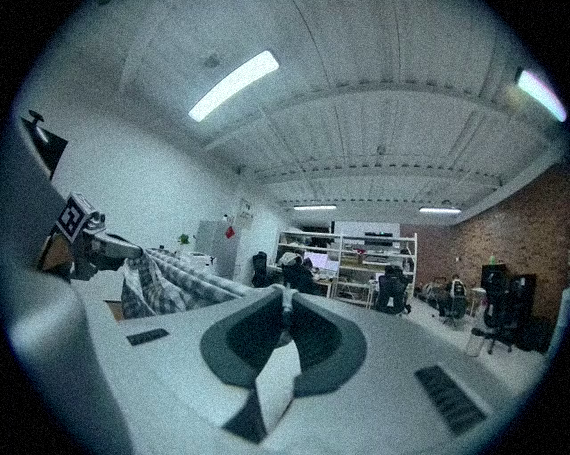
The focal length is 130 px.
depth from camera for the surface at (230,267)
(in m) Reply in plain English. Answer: The camera sees the surface at (230,267) at a depth of 1.98 m.
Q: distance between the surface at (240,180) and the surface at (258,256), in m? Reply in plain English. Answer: The segment joining the surface at (240,180) and the surface at (258,256) has a length of 1.74 m.
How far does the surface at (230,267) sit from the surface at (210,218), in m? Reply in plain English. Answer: A straight line from the surface at (210,218) to the surface at (230,267) would be 0.94 m long.
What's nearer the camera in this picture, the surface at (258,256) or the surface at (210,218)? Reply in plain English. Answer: Of the surface at (258,256) and the surface at (210,218), nearest the camera position is the surface at (210,218).
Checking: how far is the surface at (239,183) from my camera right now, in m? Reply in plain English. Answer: The range from the camera to the surface at (239,183) is 2.60 m.
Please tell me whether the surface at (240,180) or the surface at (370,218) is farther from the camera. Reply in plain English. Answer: Between the surface at (240,180) and the surface at (370,218), the object deeper in the scene is the surface at (370,218).
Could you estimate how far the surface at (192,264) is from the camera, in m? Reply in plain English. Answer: Along the camera's viewing axis, the surface at (192,264) is 1.12 m out.
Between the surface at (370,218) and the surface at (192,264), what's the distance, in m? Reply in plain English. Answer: The vector from the surface at (370,218) to the surface at (192,264) has a length of 4.21 m.
